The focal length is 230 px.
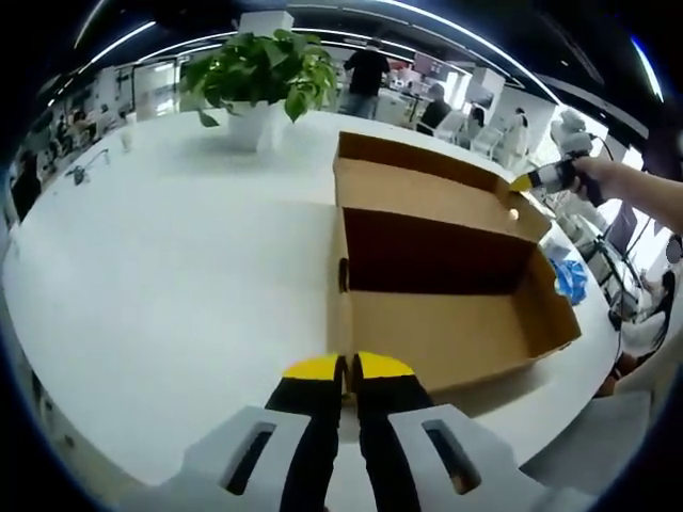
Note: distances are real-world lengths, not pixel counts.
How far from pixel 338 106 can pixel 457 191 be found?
291.4 centimetres

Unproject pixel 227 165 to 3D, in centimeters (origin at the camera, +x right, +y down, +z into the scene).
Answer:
(-25.2, -18.3, 39.2)

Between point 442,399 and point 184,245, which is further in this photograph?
point 184,245

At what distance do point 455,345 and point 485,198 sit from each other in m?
0.234

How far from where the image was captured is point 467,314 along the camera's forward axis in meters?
0.232

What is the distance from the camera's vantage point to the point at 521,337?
215 millimetres

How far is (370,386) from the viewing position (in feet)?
0.253

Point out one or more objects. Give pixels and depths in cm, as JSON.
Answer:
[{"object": "big white table", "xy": [161, 256], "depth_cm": 21.6}]

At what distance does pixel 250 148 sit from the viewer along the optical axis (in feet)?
1.477

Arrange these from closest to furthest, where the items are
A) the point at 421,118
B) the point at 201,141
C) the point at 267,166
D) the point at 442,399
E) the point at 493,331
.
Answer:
the point at 442,399 < the point at 493,331 < the point at 267,166 < the point at 201,141 < the point at 421,118

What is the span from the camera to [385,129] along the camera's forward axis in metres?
0.816

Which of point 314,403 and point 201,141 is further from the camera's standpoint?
point 201,141

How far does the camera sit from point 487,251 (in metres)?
0.230

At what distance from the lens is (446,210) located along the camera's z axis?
0.809ft

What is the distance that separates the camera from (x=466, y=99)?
8.353 feet

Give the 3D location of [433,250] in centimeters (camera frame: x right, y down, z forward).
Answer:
(8.7, -0.4, 22.3)

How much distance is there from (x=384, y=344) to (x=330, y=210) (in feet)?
0.718

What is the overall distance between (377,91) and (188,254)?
9.314 ft
